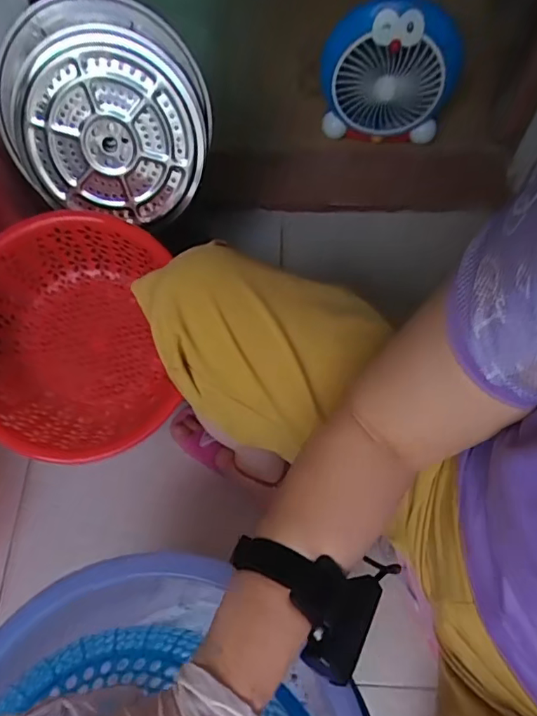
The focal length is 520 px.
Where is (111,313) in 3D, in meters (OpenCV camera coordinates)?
(-0.225, -0.063, 0.742)

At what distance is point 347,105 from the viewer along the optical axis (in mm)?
998

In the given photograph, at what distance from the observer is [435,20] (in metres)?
0.832

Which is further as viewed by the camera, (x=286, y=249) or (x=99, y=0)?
(x=286, y=249)

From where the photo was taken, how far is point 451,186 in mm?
1081

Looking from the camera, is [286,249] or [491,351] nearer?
[491,351]

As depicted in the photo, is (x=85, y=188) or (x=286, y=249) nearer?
(x=85, y=188)

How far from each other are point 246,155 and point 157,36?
0.405 metres

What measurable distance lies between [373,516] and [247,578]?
9.2 centimetres

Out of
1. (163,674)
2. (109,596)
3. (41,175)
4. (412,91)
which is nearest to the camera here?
(163,674)

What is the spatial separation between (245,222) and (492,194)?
475mm

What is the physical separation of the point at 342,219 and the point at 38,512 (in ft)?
2.444

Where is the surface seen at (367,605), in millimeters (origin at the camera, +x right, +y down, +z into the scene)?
(70, 174, 364)

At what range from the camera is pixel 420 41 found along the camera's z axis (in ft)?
2.797

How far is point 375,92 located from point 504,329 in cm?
86.0

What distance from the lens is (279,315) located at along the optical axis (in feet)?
1.495

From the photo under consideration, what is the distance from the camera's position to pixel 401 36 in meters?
0.835

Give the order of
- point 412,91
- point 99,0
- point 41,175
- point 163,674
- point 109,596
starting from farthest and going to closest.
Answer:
point 412,91 > point 41,175 > point 99,0 > point 109,596 > point 163,674

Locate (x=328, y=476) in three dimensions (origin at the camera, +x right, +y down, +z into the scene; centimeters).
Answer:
(4.1, 8.1, 35.5)

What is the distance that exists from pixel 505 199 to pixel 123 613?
3.106ft

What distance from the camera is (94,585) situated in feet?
1.461

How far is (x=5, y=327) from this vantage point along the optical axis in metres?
0.713

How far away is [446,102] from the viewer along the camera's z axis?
985mm
